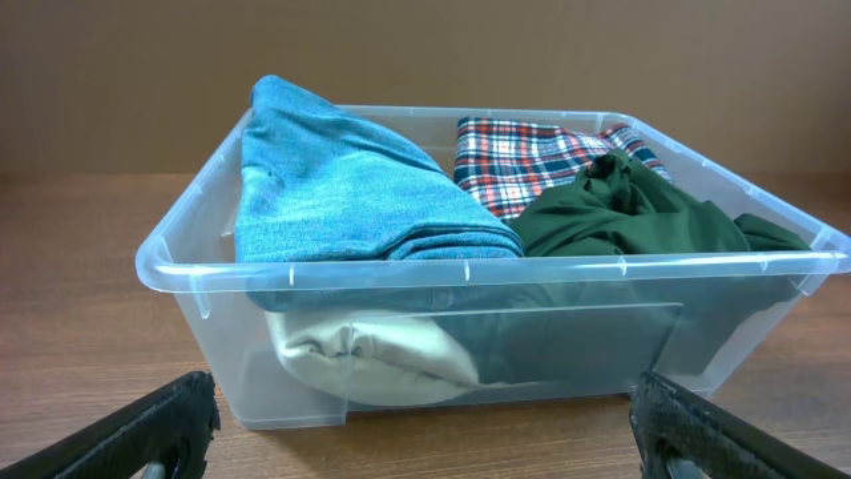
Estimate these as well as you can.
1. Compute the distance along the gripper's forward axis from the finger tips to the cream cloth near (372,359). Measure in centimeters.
About 11 cm.
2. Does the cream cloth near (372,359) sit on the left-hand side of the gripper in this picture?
Yes.
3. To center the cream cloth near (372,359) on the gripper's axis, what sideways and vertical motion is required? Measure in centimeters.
3 cm left; 9 cm down.
